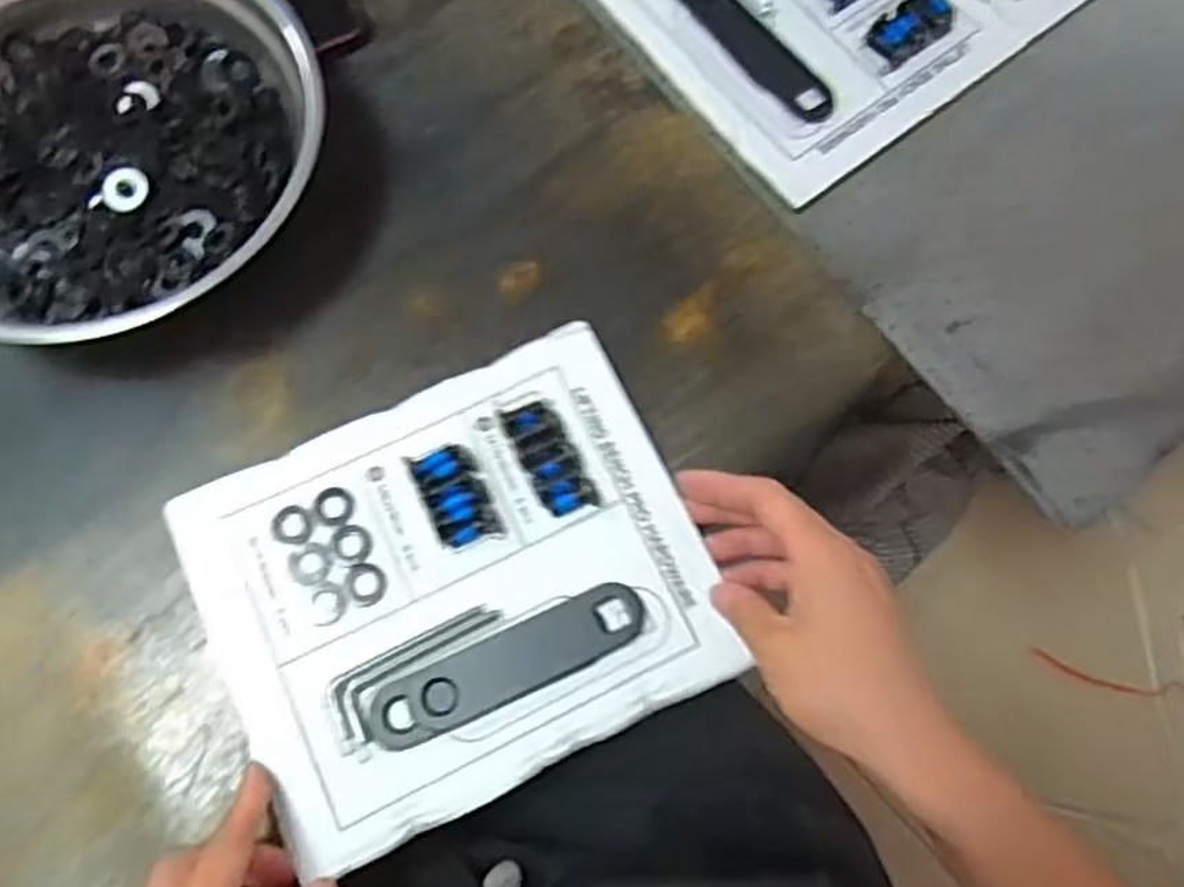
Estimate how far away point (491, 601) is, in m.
0.408
